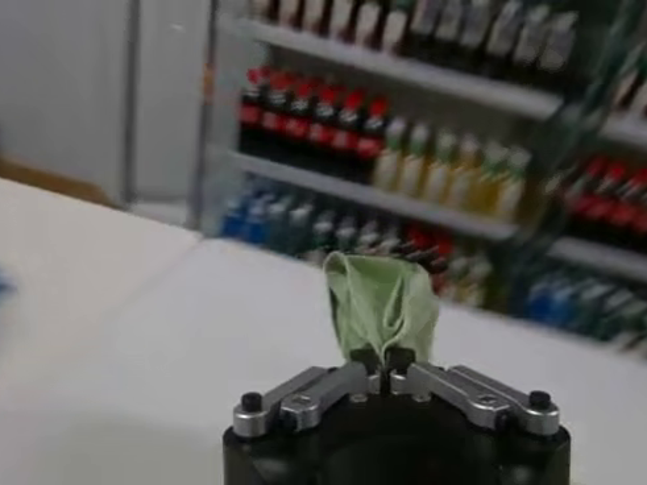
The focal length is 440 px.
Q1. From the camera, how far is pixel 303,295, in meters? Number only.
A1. 0.540

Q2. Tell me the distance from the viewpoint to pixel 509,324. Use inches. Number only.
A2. 22.6

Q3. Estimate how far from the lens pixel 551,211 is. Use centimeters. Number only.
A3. 111.8

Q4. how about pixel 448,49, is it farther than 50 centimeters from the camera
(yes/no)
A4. yes

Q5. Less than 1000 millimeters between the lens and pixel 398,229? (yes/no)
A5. no

